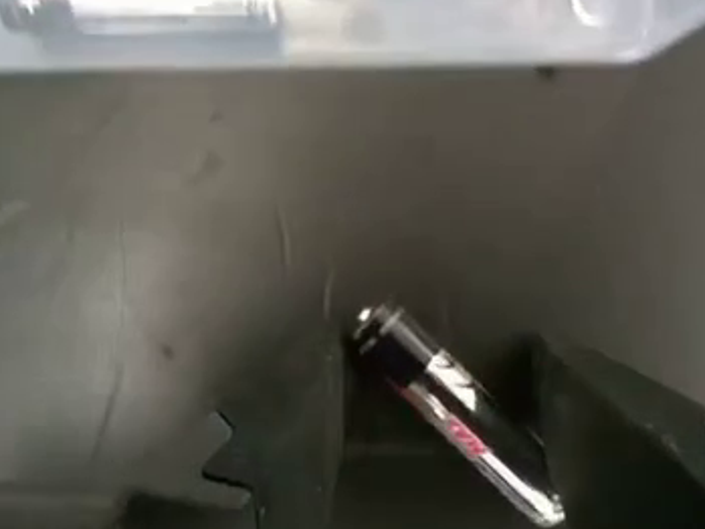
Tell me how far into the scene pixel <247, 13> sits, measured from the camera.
It's 93mm away.

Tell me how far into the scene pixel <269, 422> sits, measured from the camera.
It's 72mm away.

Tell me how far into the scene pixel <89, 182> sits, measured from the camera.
It's 96mm away.

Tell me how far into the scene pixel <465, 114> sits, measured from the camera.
It's 93mm away.

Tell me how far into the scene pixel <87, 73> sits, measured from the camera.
It's 95mm away.

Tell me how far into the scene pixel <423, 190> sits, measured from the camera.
It's 93mm away.

